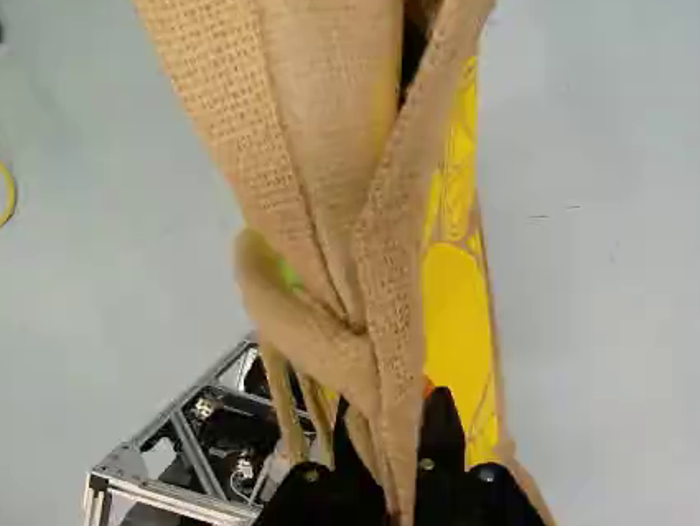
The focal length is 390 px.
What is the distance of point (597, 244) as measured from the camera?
34.54 inches

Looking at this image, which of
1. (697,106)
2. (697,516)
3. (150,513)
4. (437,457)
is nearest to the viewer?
(437,457)

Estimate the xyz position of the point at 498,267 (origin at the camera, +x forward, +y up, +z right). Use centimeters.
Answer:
(91.8, -1.1, 35.5)

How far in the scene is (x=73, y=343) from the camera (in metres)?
1.11

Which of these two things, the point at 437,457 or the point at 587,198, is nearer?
the point at 437,457

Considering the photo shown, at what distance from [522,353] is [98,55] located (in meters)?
1.19

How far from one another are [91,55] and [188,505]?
97.6cm

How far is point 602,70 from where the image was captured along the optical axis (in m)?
0.82

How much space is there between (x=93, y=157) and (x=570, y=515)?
155.3cm

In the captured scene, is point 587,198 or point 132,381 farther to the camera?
point 132,381

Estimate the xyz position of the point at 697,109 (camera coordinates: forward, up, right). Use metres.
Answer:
(0.804, 0.334, 0.749)

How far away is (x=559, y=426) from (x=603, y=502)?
292mm

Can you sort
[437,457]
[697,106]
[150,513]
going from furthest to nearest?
[697,106]
[150,513]
[437,457]

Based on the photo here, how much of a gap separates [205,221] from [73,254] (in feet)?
1.16

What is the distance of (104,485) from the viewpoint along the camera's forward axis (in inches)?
16.90

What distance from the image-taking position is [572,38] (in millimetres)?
824

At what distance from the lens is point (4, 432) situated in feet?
3.92

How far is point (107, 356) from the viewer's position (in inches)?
43.56

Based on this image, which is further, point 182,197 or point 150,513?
point 182,197

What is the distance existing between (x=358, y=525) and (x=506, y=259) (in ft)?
2.94

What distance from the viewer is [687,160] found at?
0.82 m

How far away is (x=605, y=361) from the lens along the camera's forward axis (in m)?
0.92

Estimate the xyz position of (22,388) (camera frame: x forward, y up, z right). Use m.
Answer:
(1.161, -0.351, -0.902)
